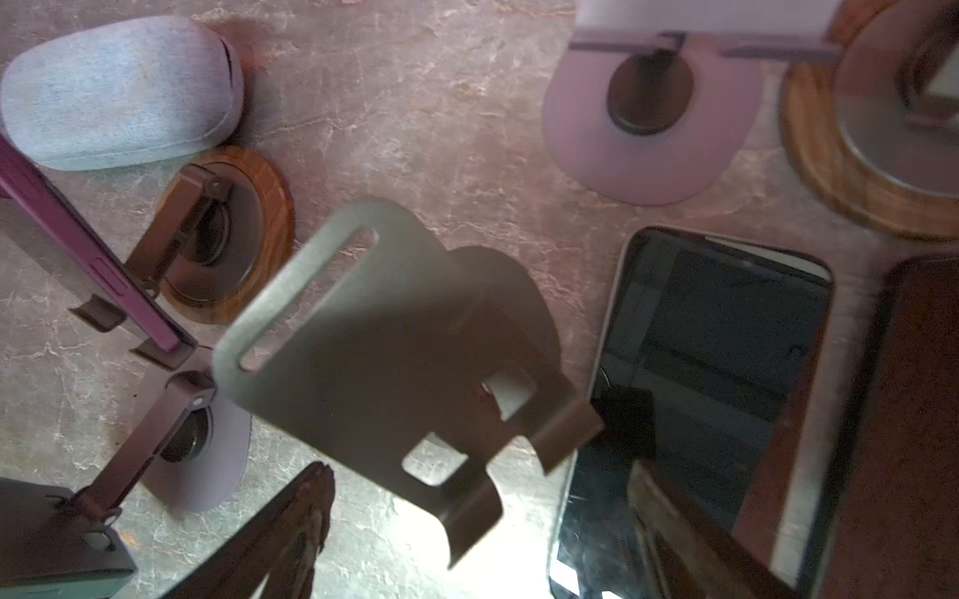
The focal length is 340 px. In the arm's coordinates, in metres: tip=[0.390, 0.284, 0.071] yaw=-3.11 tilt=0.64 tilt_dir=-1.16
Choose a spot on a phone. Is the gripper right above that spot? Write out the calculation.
Phone: at (717, 306)
Spot straight below the gripper: (473, 477)
Error right in the image: about 0.083 m
Error up in the image: about 0.047 m
Image right, in the arm's axes = (cos(yaw), sin(yaw)) = (cos(-3.11), sin(-3.11)) = (-1.000, -0.032)
Image up, in the arm's axes = (-sin(yaw), cos(yaw)) = (0.032, -1.000)
Move = error right * image right + error up * image up = 0.083 * (-1.000, -0.032) + 0.047 * (0.032, -1.000) = (-0.081, -0.050) m
Goal = tip + move = (0.390, 0.284) + (-0.081, -0.050) = (0.309, 0.234) m
Distance to move = sqrt((-0.081)^2 + (-0.050)^2) = 0.095 m
Lined up (within 0.02 m)? 0.095 >= 0.02, so no
